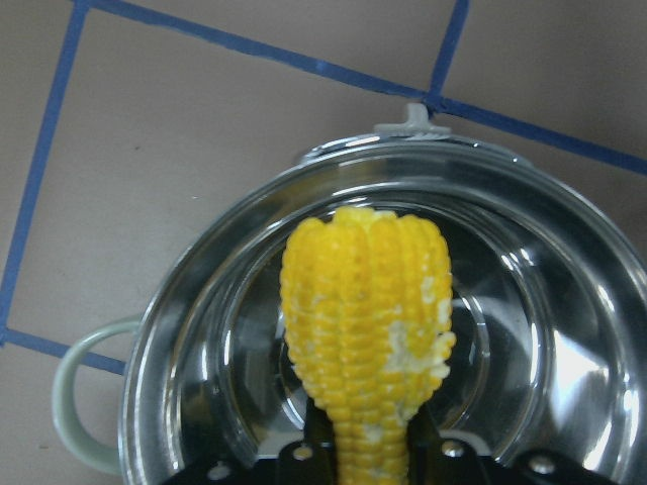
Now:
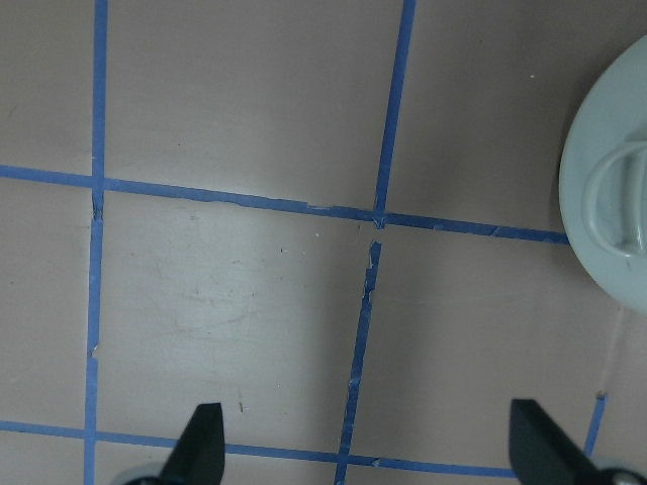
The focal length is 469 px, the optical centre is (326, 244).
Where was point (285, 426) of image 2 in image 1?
out of view
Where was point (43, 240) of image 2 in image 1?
out of view
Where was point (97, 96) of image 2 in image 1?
out of view
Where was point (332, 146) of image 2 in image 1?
out of view
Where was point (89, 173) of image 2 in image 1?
out of view
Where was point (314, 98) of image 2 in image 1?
out of view
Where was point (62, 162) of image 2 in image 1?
out of view
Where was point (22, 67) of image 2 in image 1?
out of view
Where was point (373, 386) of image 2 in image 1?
out of view
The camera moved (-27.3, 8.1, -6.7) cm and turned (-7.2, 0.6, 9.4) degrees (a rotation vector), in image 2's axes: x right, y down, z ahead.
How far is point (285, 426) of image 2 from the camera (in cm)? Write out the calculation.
In image 1: out of view, so can't triangulate
Depth ~ 44.4 cm
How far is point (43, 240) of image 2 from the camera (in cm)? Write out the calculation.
In image 1: out of view, so can't triangulate
Depth ~ 40.1 cm
